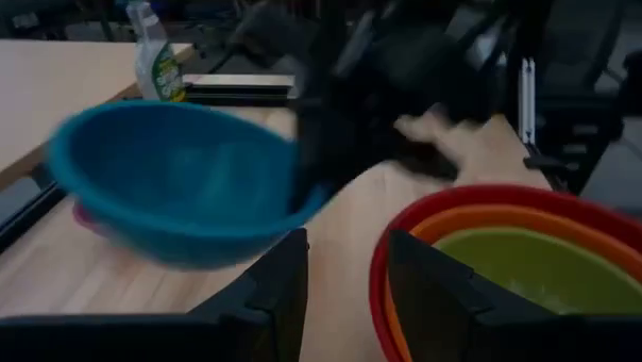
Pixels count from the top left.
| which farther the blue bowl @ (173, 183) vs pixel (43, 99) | Pixel (43, 99). |
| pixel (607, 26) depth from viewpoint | 57.1 in. |
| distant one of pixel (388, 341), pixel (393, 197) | Pixel (393, 197). |
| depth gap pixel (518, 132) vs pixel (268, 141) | 14.0 in. |
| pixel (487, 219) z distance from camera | 12.7 in. |
